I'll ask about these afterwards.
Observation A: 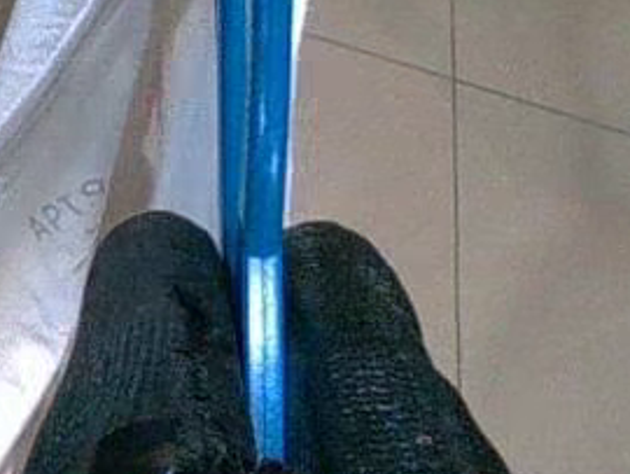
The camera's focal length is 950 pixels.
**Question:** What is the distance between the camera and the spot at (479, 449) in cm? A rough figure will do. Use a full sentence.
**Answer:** The photo places the spot at (479, 449) at a depth of 7 cm.

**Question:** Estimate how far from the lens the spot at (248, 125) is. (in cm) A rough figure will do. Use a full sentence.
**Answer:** From the lens, the spot at (248, 125) is about 8 cm away.

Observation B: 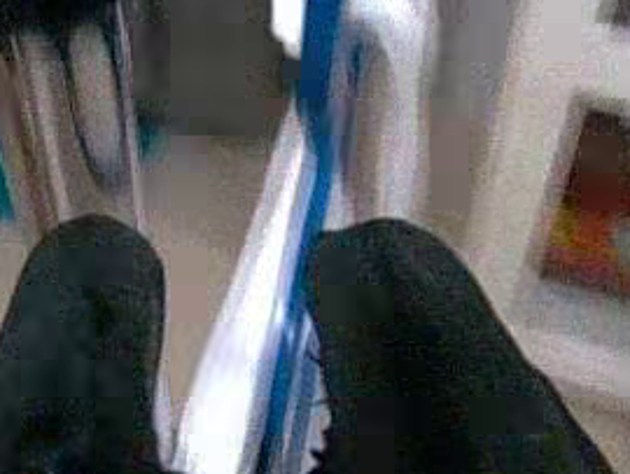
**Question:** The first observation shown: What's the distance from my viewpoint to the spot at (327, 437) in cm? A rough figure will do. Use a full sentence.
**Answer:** Along the camera's viewing axis, the spot at (327, 437) is 7 cm out.

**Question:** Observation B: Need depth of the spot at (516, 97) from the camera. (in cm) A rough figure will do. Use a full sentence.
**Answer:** The distance between the lens and the spot at (516, 97) is 81 cm.

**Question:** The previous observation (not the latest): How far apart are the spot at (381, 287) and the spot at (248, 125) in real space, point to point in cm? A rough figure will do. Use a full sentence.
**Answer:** The estimated distance from the spot at (248, 125) to the spot at (381, 287) is 2 cm.

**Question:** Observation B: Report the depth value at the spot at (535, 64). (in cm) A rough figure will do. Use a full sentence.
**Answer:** The distance between the lens and the spot at (535, 64) is 79 cm.

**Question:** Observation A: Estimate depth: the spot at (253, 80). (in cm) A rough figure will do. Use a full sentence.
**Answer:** Looking through the camera, the spot at (253, 80) is about 8 cm away.

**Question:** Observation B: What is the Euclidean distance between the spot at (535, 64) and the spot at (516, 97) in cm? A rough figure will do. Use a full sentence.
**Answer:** The Euclidean distance from the spot at (535, 64) to the spot at (516, 97) measures 4 cm.

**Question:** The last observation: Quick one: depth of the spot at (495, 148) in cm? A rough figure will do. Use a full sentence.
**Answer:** The z-distance from the camera to the spot at (495, 148) is 86 cm.

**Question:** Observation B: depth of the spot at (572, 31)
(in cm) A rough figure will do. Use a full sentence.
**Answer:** The spot at (572, 31) is at a depth of 77 cm.

